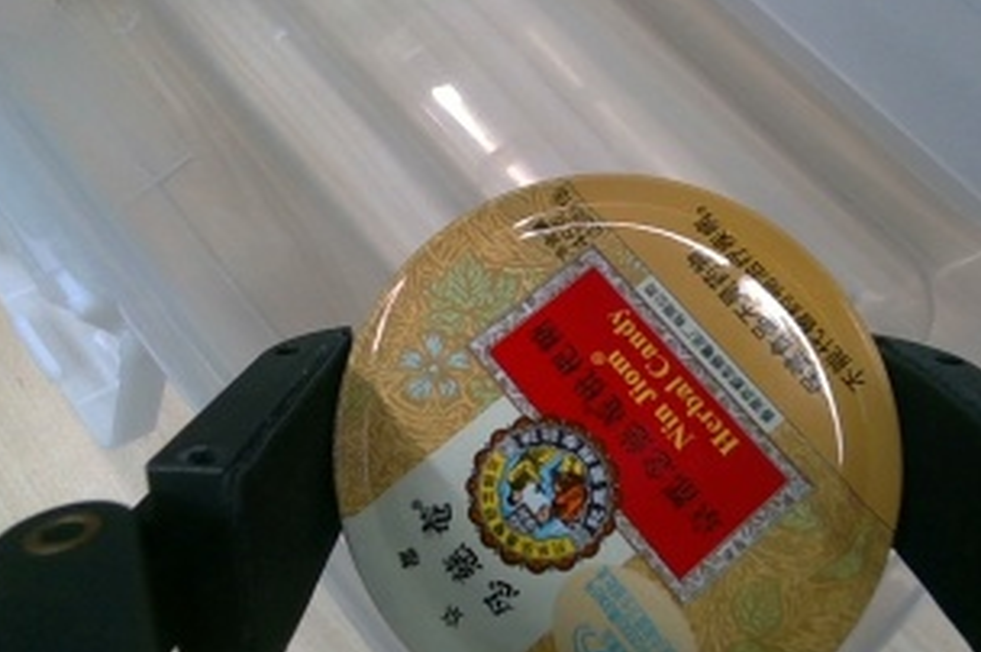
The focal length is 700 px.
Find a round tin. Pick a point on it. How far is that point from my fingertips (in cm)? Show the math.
Where the fingertips would meet: pixel (589, 360), depth ≈ 11.2 cm
Round tin: pixel (617, 453), depth ≈ 8.0 cm
Ahead = object depth - fingertip depth = 8.0 - 11.2 = -3.2 cm
Right of the fingertips ≈ 0.1 cm
Down from the fingertips ≈ 0.9 cm
Distance = √(ahead² + right² + down²) = √((-3.2)² + 0.1² + 0.9²) = 3.3 cm
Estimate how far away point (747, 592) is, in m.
0.078
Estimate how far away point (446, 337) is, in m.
0.083
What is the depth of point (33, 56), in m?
0.256
